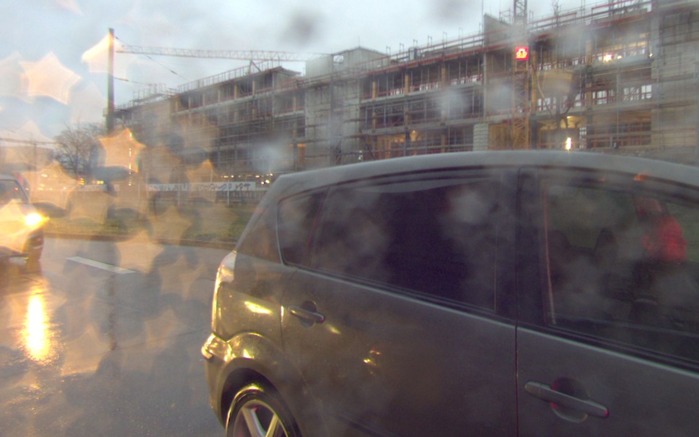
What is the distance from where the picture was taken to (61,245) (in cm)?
1415

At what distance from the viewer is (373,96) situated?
6317 cm

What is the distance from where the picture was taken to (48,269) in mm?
10015

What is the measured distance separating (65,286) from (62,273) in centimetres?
158

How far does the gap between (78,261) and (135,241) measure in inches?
136

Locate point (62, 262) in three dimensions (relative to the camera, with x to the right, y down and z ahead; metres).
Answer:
(-5.61, 0.81, 10.90)

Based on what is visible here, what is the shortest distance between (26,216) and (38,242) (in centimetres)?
58

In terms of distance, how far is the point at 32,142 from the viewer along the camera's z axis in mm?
39297

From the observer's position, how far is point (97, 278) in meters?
9.08

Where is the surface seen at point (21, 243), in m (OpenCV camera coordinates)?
(-6.17, 0.42, 10.50)

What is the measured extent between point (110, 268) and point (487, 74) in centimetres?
4796

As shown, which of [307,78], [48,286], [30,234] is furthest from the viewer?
[307,78]

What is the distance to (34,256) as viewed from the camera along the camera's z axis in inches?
416

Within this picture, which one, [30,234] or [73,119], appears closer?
[30,234]

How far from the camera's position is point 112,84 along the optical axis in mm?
28196

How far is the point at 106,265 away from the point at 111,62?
21.5 meters

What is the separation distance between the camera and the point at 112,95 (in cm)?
2829

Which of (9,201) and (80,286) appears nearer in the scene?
(80,286)

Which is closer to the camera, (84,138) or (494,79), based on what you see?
(84,138)

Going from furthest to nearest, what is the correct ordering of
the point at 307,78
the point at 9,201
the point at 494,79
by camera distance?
the point at 307,78
the point at 494,79
the point at 9,201

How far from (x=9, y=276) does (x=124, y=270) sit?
227 centimetres

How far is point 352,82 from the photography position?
65.3 metres

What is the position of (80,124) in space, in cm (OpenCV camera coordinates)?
(-1558, -538, 3165)
